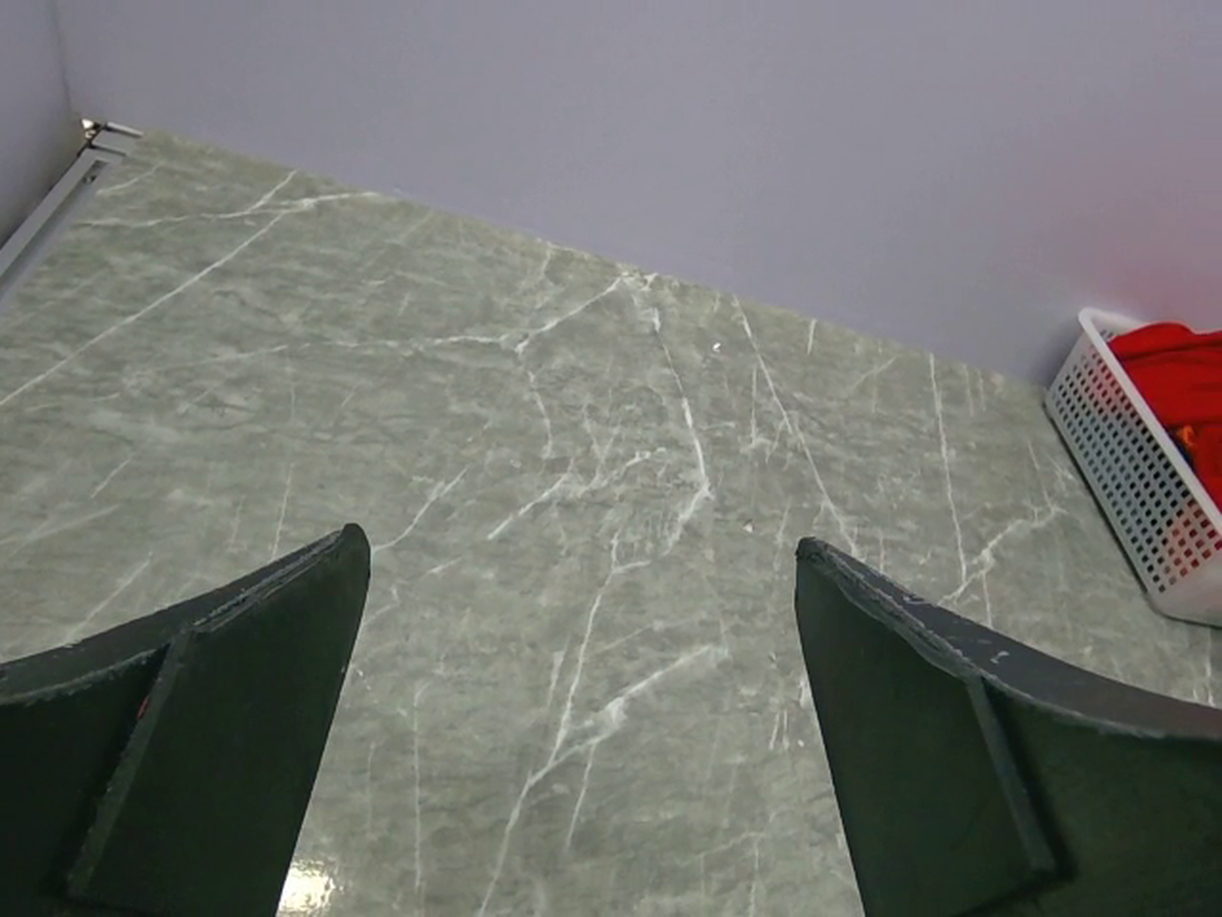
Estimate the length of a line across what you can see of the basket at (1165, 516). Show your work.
Physical size ≈ 29.5 cm
Edges: (1079, 336), (1202, 621)
Size in the image = √((1202 − 1079)² + (621 − 336)²) = 310 px
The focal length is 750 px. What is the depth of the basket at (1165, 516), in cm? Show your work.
Depth = focal length × physical size / size in the image = 750 × 29.5 / 310 = 71.4 cm
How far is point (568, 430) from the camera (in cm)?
55.2
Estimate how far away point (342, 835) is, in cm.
34.2
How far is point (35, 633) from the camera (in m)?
0.350
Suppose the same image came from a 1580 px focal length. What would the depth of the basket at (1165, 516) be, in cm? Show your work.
Depth = focal length × physical size / size in the image = 1580 × 29.5 / 310 = 150.4 cm
